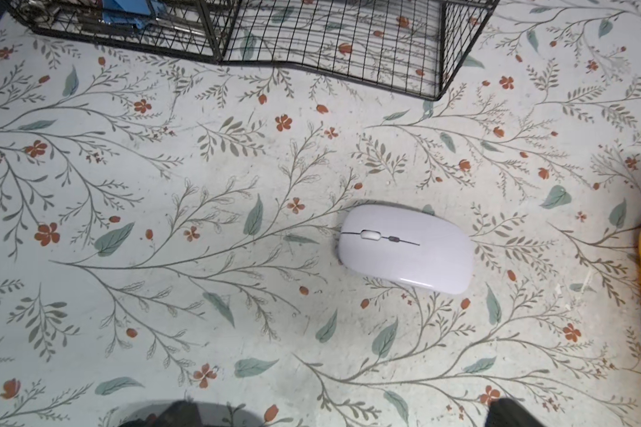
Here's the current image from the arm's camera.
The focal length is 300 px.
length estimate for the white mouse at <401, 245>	10.8 cm
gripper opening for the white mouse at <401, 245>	5.5 cm
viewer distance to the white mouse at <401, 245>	23.2 cm
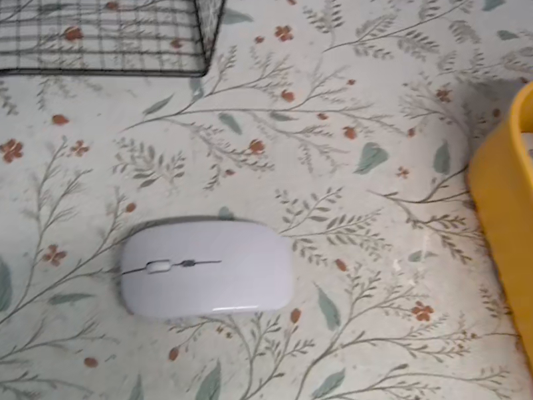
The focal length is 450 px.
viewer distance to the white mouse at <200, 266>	27.0 cm
